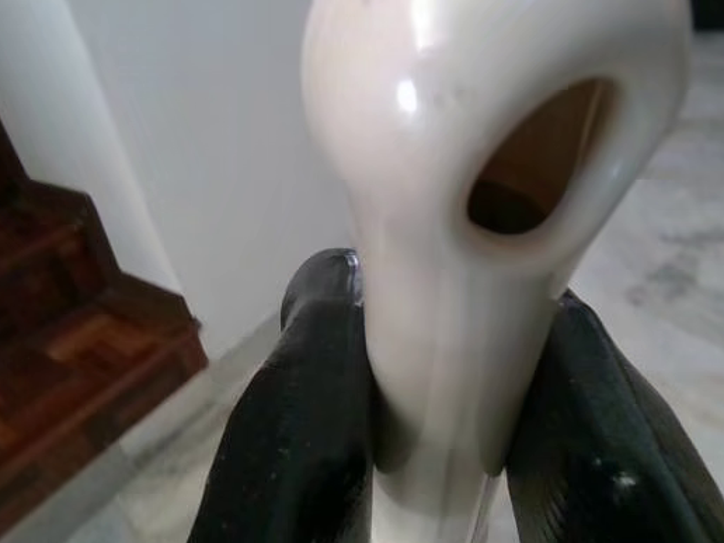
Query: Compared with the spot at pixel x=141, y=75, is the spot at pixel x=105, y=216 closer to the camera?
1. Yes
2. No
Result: 2.
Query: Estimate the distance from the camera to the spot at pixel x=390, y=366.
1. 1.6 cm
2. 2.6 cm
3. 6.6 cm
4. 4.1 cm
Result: 3.
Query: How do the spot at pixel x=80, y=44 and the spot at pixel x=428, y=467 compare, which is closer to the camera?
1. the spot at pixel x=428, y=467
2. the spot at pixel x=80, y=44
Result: 1.
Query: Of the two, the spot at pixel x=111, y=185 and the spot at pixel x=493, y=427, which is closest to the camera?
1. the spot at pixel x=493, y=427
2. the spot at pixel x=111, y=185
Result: 1.
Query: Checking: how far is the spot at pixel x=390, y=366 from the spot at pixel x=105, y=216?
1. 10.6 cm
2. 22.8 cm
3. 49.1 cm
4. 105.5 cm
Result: 4.
